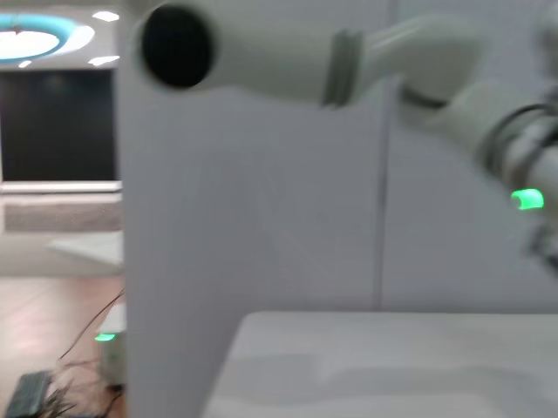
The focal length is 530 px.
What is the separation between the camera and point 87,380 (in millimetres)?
1962

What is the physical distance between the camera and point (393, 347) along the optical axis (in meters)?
0.61

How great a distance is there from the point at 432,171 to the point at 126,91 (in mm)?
422

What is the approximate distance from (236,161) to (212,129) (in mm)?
53

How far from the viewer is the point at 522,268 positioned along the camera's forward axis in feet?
2.44

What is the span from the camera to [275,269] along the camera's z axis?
742mm

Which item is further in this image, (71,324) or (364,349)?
(71,324)

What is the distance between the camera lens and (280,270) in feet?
2.43

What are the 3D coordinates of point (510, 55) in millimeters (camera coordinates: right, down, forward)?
(294, -203, 696)

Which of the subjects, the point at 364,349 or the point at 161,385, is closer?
the point at 364,349

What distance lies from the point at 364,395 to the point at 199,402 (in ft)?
1.18

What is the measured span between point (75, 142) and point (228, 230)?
142.28 inches

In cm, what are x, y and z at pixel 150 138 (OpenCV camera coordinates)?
(-18.0, -9.6, 70.8)

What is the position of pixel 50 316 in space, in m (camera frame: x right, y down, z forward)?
(-1.132, 0.513, 2.572)

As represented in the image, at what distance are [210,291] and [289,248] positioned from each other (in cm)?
12.9

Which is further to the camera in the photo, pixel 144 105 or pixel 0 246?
pixel 0 246

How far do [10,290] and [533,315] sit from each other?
288.9 cm

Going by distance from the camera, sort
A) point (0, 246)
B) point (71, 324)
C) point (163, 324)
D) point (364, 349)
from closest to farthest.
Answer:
1. point (364, 349)
2. point (163, 324)
3. point (71, 324)
4. point (0, 246)

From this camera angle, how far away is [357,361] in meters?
0.57

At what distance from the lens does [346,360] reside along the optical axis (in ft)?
1.89

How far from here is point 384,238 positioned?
0.74 metres

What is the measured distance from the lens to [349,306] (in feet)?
2.45

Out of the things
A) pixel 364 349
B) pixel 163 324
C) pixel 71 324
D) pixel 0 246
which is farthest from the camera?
pixel 0 246
